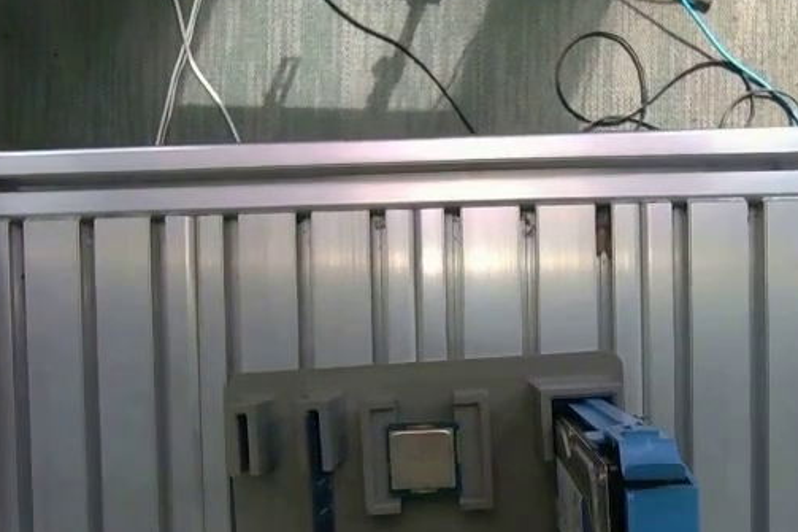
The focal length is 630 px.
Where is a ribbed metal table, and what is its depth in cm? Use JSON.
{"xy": [118, 354], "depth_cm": 34.0}
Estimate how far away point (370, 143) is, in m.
0.333
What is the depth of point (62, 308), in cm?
34.1
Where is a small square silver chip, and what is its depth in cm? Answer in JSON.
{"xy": [419, 458], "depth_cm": 31.5}
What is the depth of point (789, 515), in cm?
33.2
